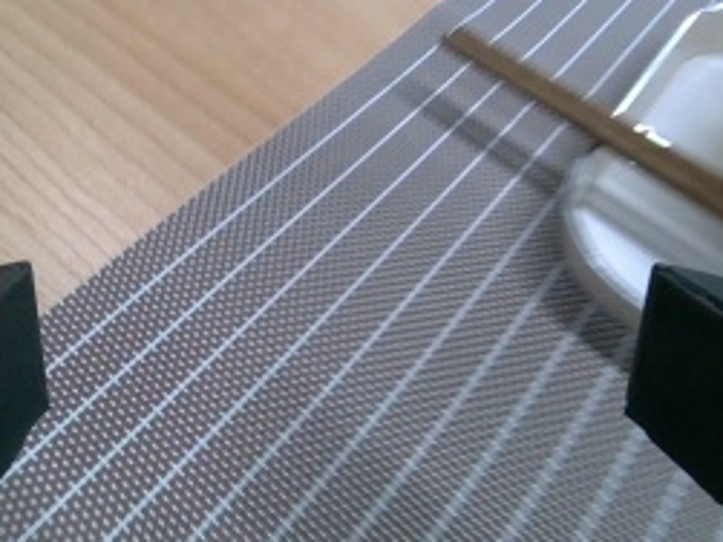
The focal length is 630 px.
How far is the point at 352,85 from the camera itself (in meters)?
0.208

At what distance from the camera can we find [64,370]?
141mm

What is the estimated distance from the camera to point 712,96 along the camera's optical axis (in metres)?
0.236

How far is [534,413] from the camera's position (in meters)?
0.163

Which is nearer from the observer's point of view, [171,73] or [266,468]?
[266,468]

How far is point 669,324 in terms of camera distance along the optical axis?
0.092 m

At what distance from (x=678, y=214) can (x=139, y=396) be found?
168 mm

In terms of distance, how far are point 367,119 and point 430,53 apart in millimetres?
42

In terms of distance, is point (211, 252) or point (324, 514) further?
point (211, 252)

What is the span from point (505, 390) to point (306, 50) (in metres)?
0.128

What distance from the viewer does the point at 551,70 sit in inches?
9.11

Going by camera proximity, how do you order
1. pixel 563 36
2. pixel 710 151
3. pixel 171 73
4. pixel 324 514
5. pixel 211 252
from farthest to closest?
pixel 563 36 → pixel 710 151 → pixel 171 73 → pixel 211 252 → pixel 324 514

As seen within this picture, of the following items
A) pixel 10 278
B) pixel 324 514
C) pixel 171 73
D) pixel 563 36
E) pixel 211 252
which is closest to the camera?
pixel 10 278

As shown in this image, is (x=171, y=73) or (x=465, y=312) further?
(x=171, y=73)

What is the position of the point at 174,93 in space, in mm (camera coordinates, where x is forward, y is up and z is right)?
(191, 56, -59)

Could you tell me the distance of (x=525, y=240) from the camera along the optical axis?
19.0 centimetres

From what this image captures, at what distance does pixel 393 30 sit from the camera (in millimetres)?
226

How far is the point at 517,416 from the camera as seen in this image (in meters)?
0.162

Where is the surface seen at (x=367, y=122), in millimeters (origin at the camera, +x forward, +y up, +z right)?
(200, 47, 1)

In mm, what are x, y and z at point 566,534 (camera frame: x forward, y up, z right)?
(150, -59, 45)

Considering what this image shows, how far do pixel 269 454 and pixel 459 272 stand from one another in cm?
7.3

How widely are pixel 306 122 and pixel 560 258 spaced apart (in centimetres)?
8.6
